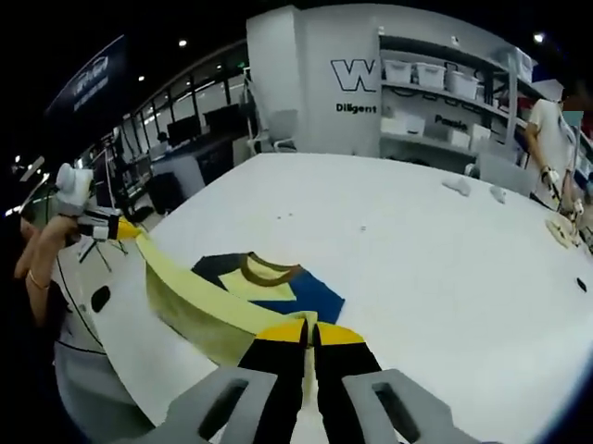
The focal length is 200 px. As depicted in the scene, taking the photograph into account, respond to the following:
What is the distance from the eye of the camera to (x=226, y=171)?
2233 millimetres

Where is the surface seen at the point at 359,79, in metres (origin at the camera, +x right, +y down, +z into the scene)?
(0.661, -1.882, 1.801)

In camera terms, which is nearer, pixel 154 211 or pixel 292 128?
pixel 292 128

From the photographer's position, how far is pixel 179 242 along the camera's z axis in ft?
1.616

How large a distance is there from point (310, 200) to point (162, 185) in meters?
2.451

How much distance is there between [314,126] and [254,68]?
118.0 cm

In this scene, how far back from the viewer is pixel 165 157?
197.0cm

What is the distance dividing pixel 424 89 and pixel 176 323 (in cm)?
218.0

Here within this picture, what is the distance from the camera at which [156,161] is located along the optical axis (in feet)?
6.635

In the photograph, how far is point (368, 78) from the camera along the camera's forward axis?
5.764 feet

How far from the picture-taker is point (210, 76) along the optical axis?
2599 millimetres

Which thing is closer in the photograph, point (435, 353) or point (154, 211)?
point (435, 353)

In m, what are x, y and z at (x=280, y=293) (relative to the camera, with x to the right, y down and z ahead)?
(-0.047, 0.113, 0.339)

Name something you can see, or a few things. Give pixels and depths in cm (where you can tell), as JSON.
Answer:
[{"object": "shirt", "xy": [279, 282], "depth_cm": 36.0}, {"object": "person", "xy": [551, 139]}, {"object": "band", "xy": [190, 296]}]

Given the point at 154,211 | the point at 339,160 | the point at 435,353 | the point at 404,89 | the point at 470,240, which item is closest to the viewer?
the point at 435,353

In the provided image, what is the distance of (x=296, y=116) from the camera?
202.7 centimetres

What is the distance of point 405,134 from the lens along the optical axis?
1596 mm

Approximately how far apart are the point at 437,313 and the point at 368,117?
8.125ft
